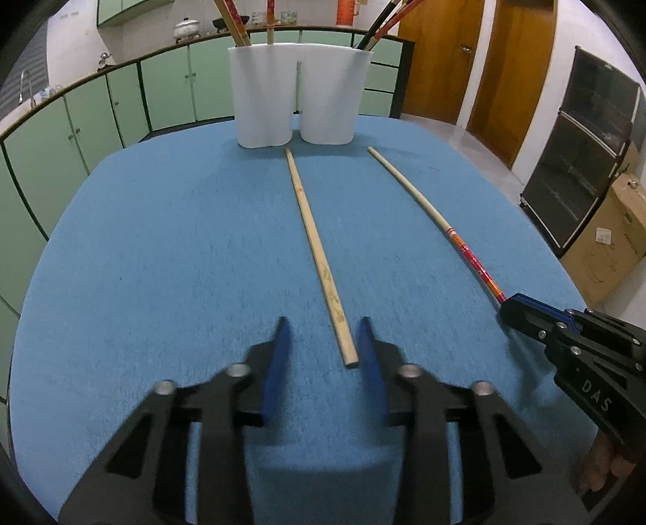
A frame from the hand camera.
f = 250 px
Ranking the spot at pixel (454, 442) and the plain wooden chopstick at (318, 258) by distance from the camera, which comes out farther? Answer: the plain wooden chopstick at (318, 258)
depth check: the spot at pixel (216, 174) beyond the blue table mat at (161, 242)? Return a boolean. Answer: true
Work out how far the white two-compartment holder at (328, 94) is from the camera's viewpoint. Measure in millimetres. Answer: 219 mm
In three-dimensional space, how far apart are the plain wooden chopstick at (318, 258) and the spot at pixel (413, 433) in millimetres? Answer: 115 mm
Camera distance of the spot at pixel (133, 362) in millimetres? Answer: 101 mm
farther from camera: the spot at pixel (164, 246) than the spot at pixel (373, 138)? Return a boolean. Answer: false
